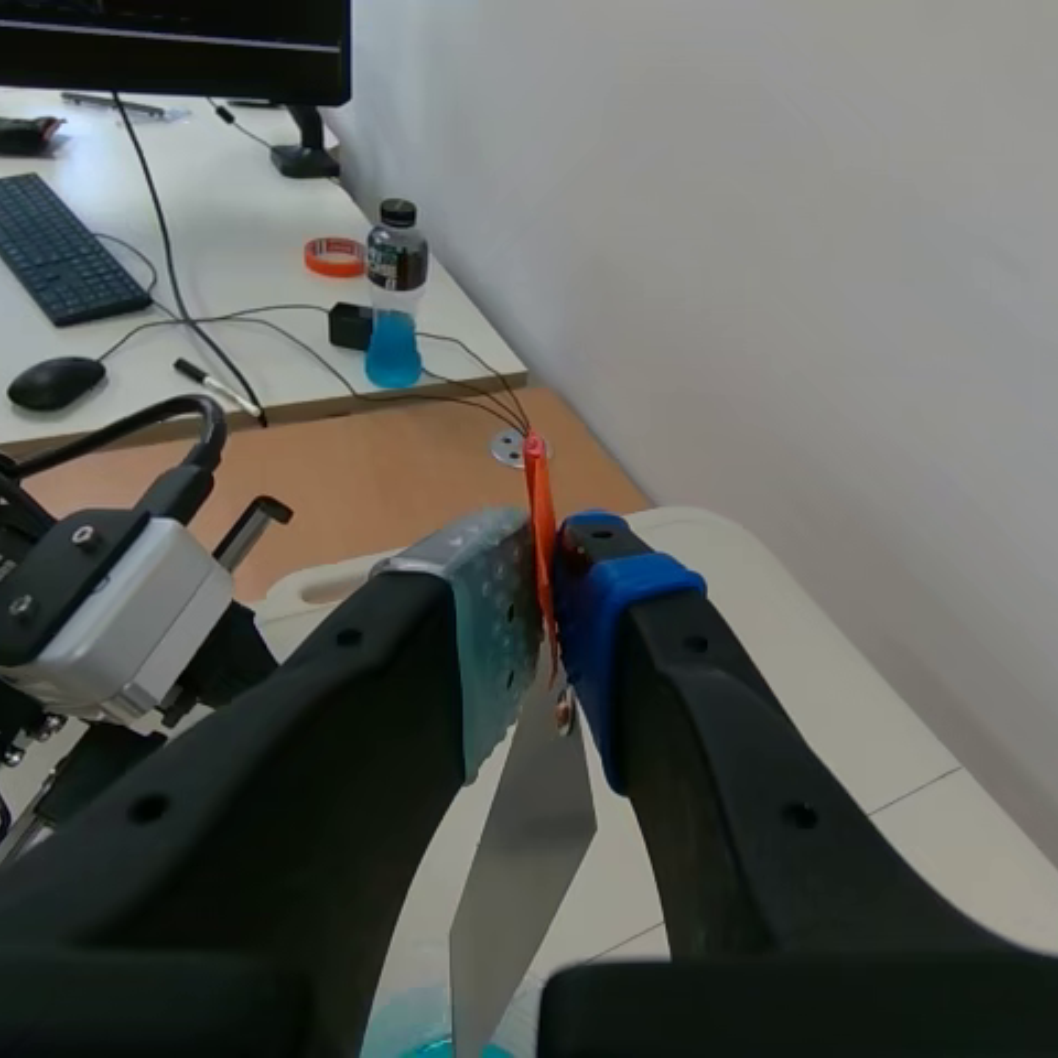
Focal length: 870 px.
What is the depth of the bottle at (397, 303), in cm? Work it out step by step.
Actual size: about 22.2 cm
Endpoints: (397, 199), (397, 386)
Apparent size = 386 - 199 = 187 px
Distance = focal length * actual size / apparent size = 870 * 22.2 / 187 = 103.3 cm
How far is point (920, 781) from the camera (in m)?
0.519
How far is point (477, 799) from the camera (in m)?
0.452
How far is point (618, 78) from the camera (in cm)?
89.3
